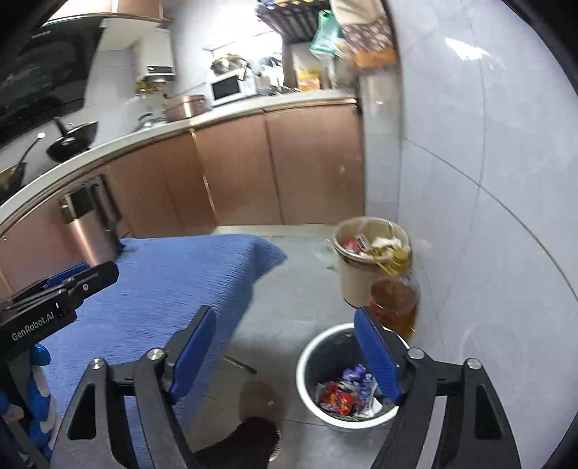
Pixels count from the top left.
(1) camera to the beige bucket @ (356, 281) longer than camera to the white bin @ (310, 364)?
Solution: yes
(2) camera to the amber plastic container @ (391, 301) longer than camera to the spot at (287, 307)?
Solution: no
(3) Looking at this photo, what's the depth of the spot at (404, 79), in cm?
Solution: 47.2 centimeters
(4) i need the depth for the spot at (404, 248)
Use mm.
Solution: 663 millimeters
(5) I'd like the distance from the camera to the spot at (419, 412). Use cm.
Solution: 4.3 centimeters
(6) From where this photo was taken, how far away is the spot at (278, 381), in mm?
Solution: 631 millimeters
